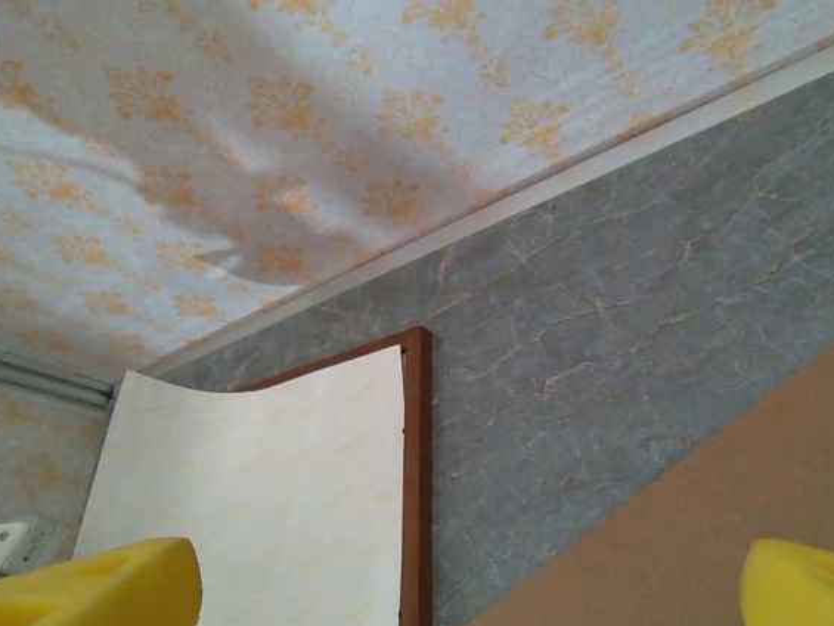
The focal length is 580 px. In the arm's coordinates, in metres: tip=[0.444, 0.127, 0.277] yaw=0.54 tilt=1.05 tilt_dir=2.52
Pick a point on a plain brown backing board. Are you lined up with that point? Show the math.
Plain brown backing board: pixel (629, 620)
Spot straight below the gripper: (764, 615)
Gap right in the picture ~ -0.069 m
Gap up in the picture ~ -0.001 m
Picture right, in the arm's axes = (cos(yaw), sin(yaw)) = (cos(0.54), sin(0.54)) = (0.858, 0.514)
Picture up, in the arm's axes = (-sin(yaw), cos(yaw)) = (-0.514, 0.858)
Move = gap right * picture right + gap up * picture up = -0.069 * (0.858, 0.514) + (-0.001) * (-0.514, 0.858) = (-0.059, -0.036) m
Target = tip + move = (0.444, 0.127) + (-0.059, -0.036) = (0.385, 0.091) m
Length of the move = sqrt((-0.059)**2 + (-0.036)**2) = 0.069 m
Lined up (within 0.02 m)? 0.069 >= 0.02, so no
